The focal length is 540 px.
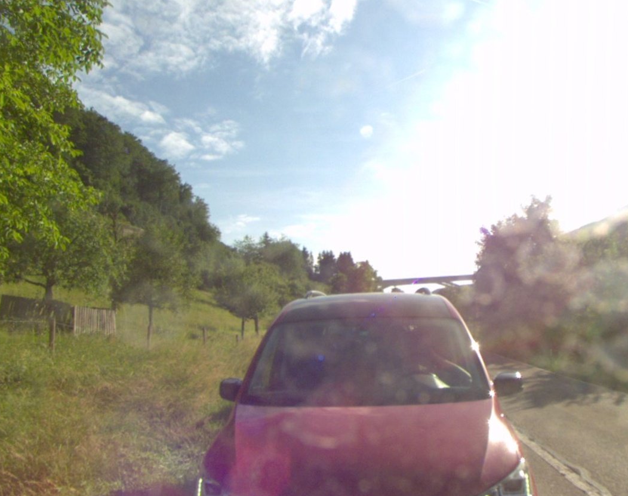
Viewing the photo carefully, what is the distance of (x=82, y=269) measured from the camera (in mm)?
17722

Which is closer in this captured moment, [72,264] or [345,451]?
[345,451]

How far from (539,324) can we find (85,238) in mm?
18516

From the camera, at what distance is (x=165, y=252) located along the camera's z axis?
25.2 metres

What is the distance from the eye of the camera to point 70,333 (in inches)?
620

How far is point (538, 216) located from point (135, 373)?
27247 millimetres

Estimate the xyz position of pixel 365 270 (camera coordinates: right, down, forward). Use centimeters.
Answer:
(671, 298, 6725)

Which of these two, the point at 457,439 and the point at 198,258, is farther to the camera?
the point at 198,258

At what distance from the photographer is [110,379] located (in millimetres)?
9969

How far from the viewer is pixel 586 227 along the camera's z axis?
101 feet

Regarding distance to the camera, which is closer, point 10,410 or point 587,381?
point 10,410

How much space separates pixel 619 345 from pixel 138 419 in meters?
13.5

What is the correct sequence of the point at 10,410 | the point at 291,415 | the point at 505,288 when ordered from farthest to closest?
the point at 505,288
the point at 10,410
the point at 291,415

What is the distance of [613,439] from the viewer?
665 cm

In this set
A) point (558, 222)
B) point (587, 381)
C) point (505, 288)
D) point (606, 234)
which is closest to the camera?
point (587, 381)

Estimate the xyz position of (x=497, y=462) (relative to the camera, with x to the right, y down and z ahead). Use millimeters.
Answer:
(925, 1066, 2516)

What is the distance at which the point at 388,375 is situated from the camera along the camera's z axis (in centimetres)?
495

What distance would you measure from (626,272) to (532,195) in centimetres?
1759

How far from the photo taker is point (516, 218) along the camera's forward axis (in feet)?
104

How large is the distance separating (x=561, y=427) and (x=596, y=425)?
543 mm

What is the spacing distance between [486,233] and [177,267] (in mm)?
18147

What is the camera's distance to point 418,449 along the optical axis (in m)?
2.62

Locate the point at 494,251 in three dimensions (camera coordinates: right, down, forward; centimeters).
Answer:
(1050, 28, 3073)
